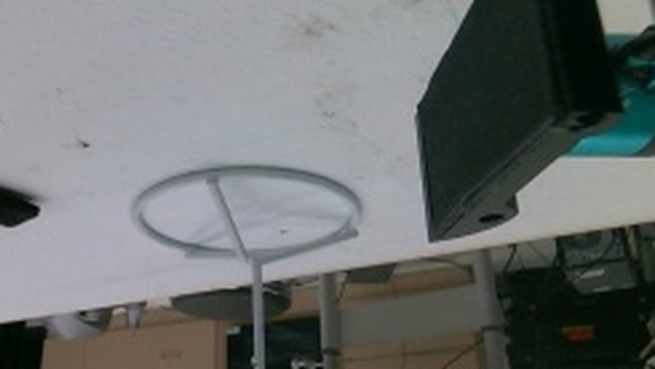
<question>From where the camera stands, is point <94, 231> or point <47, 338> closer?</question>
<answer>point <94, 231></answer>
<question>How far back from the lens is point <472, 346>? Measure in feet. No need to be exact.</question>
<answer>8</answer>
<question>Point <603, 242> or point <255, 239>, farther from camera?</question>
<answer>point <603, 242></answer>
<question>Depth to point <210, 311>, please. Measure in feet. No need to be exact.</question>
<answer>5</answer>
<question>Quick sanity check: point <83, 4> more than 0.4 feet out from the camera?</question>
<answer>Yep.</answer>
